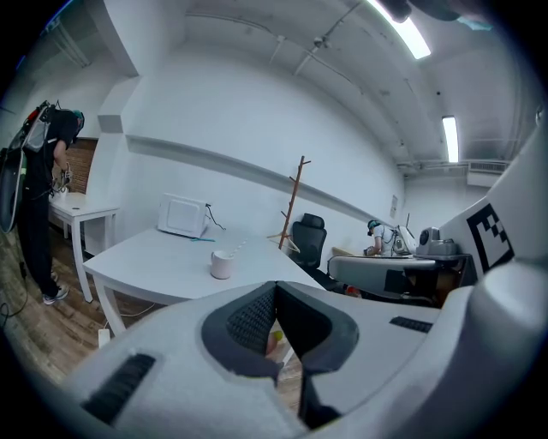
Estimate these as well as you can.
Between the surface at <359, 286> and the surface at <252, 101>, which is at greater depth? The surface at <252, 101>
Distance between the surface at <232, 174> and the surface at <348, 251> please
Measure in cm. 216 cm
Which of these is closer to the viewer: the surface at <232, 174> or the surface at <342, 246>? The surface at <232, 174>
